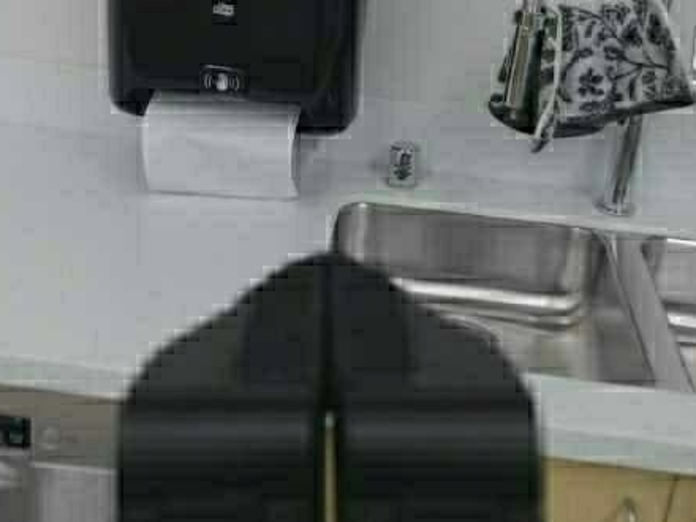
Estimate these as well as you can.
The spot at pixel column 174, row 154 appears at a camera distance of 122.5 centimeters.
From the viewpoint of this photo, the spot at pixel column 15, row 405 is 97.9 centimeters away.
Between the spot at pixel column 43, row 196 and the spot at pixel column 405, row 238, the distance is 44.4 centimeters.
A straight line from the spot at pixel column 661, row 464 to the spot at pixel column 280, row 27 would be 61.8 centimeters long.
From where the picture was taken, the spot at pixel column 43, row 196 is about 124.0 centimeters away.
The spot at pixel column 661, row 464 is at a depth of 91.5 centimeters.
